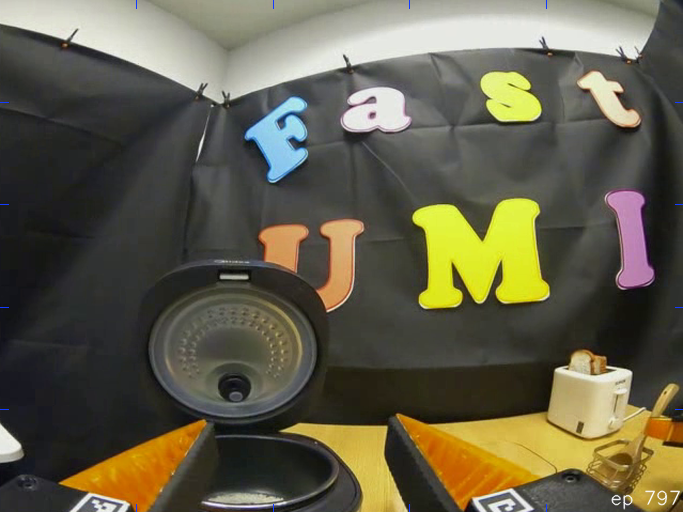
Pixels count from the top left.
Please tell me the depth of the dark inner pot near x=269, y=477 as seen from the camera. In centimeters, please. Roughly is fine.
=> The dark inner pot near x=269, y=477 is at a depth of 31 centimeters.
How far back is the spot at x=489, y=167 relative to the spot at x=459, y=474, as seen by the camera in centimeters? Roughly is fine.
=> Seen from the camera, the spot at x=489, y=167 lies further off than the spot at x=459, y=474 by about 69 centimeters.
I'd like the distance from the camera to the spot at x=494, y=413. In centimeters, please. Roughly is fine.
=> In camera coordinates, the spot at x=494, y=413 has a depth of 69 centimeters.
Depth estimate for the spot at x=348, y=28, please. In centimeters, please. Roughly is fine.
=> The z-distance from the camera to the spot at x=348, y=28 is 139 centimeters.
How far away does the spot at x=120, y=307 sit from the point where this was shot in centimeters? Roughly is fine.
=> From where the picture was taken, the spot at x=120, y=307 is about 80 centimeters away.
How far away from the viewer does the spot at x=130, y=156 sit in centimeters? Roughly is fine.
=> The spot at x=130, y=156 lies at roughly 87 centimeters from the camera.
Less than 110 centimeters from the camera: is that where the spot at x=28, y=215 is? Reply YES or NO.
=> YES.
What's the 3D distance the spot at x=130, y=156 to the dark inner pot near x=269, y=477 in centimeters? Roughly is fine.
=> The estimated distance from the dark inner pot near x=269, y=477 to the spot at x=130, y=156 is 103 centimeters.
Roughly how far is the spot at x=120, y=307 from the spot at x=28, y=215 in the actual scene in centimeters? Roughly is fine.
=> The spot at x=28, y=215 lies at a distance from the spot at x=120, y=307 of about 40 centimeters.
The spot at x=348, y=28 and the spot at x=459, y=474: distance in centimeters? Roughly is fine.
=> The vector from the spot at x=348, y=28 to the spot at x=459, y=474 has a length of 193 centimeters.
